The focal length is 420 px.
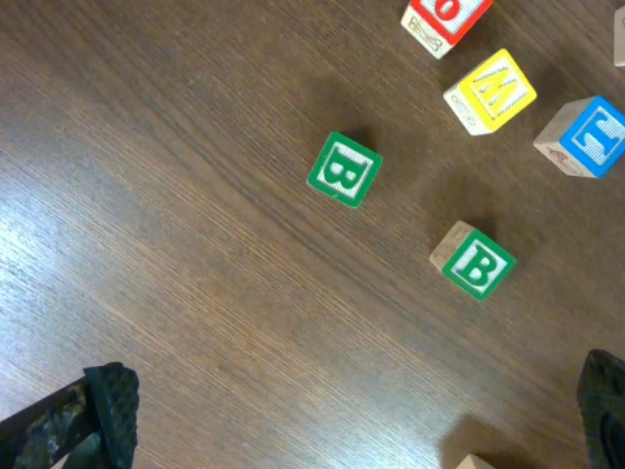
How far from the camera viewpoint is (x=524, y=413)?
0.26m

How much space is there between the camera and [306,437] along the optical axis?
0.28 meters

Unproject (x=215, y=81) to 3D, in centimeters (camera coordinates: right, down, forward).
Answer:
(-5.3, -8.5, 24.0)

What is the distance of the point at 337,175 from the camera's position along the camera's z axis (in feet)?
0.70

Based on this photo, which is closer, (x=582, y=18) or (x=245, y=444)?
(x=582, y=18)

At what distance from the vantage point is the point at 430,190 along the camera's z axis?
0.794 ft

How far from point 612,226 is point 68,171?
1.057 ft

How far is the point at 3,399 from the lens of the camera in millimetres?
288

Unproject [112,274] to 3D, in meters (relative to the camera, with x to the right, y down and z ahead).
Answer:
(-0.120, 0.024, 0.266)

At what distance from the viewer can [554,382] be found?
0.847ft

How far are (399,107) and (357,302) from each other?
0.386 ft

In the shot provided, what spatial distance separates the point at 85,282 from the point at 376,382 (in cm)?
19.1

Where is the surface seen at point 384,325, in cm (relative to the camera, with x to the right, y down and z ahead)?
(4.5, 5.6, 25.9)

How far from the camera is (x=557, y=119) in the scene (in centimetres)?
22.0

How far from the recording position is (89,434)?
0.08 m

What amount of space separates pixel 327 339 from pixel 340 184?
103 millimetres

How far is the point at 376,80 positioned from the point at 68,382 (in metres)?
0.27

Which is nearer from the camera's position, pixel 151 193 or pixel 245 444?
pixel 151 193

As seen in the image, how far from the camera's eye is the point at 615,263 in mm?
241

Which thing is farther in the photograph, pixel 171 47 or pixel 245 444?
pixel 245 444

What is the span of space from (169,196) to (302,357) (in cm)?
12.7
